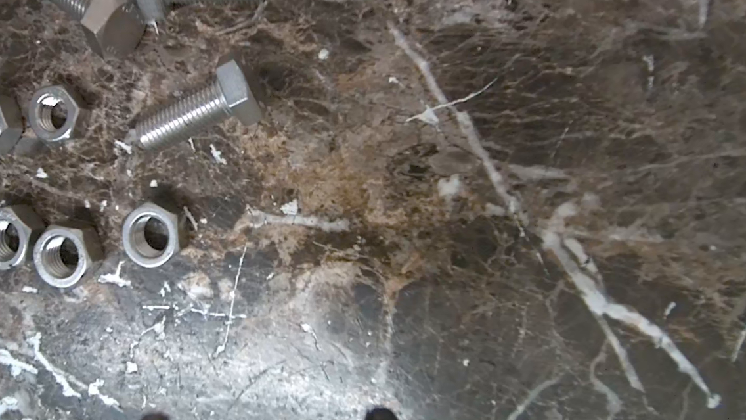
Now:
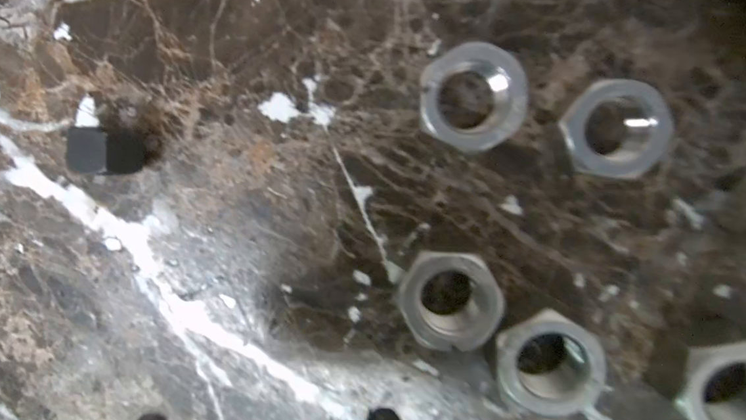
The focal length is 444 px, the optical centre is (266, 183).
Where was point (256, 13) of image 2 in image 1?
out of view
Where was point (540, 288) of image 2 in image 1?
[70, 216]
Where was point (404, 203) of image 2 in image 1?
out of view
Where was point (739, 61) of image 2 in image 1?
[116, 59]
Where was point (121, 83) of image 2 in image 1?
out of view
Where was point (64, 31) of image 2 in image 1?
out of view
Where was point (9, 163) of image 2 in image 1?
out of view
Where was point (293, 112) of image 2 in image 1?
out of view
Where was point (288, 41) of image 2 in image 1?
out of view
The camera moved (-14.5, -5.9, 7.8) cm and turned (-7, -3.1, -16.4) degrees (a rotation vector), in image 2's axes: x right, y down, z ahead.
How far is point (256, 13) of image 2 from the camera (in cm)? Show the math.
In image 1: out of view, so can't triangulate
Estimated depth ≈ 12.8 cm
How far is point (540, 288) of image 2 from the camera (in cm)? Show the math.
In image 1: (70, 216)
Lens distortion: small
Without the rotation = (70, 216) rotated by (7, 3.1, 16.4) degrees = (103, 110)
Shift in x = 103 − 540 = -437 px
Pixels from centre = 103 − 266 = -163 px
Depth = (focal length × move right − pixels from centre × move ahead) ÷ shift = (444 × (-14.5) − (-163) × 7.8) ÷ (-437) = (-6438 − (-1271.4)) ÷ (-437) = -5166.6 ÷ (-437) = 11.8 cm
